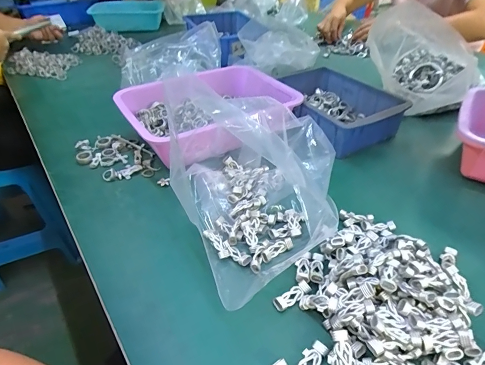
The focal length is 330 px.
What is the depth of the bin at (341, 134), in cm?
66.5
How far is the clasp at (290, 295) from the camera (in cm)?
36.3
